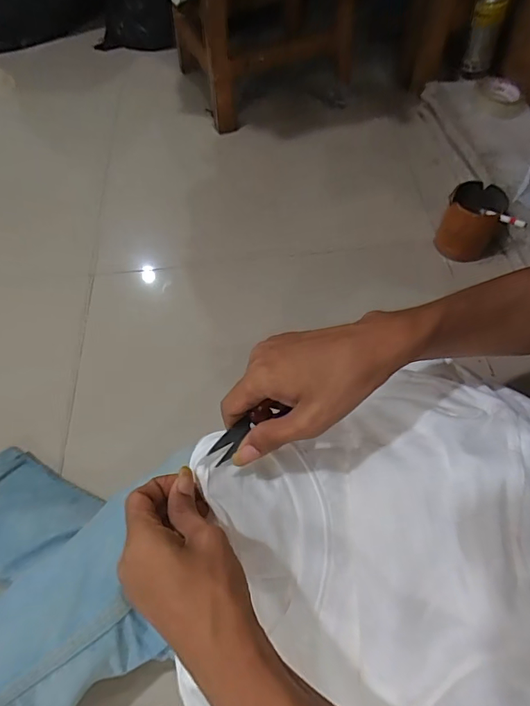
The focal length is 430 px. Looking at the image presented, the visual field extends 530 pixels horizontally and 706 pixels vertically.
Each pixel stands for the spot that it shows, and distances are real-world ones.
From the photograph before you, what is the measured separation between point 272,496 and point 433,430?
5.57 inches

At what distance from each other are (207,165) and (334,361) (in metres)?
0.76

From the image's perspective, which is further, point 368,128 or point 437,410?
point 368,128

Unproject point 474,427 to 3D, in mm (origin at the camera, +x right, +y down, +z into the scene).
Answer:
(167, 60, 348)

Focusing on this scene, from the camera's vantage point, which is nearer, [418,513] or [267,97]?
[418,513]

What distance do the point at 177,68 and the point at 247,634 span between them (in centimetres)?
121.8

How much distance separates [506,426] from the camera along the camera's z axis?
1.121ft

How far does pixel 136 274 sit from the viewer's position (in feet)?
2.46

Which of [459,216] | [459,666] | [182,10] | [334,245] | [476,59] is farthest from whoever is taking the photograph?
[182,10]

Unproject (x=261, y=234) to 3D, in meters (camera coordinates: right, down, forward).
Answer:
(-0.005, -0.204, 0.751)

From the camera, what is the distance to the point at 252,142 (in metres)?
0.91

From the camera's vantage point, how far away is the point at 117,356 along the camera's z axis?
70.4cm

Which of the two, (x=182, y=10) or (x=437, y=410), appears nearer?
(x=437, y=410)

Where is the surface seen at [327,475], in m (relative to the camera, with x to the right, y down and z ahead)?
(0.052, 0.101, 0.357)

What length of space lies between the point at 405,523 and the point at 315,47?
96.7 cm

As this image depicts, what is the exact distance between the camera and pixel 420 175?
0.85 metres

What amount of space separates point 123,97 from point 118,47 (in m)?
0.17

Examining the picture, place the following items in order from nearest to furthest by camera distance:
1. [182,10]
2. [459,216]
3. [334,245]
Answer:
[459,216] → [334,245] → [182,10]

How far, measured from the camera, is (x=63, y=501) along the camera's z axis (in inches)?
20.11

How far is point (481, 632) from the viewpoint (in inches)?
11.58

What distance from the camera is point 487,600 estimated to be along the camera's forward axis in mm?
295

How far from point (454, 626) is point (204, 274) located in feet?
1.97

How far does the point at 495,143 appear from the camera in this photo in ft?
2.56
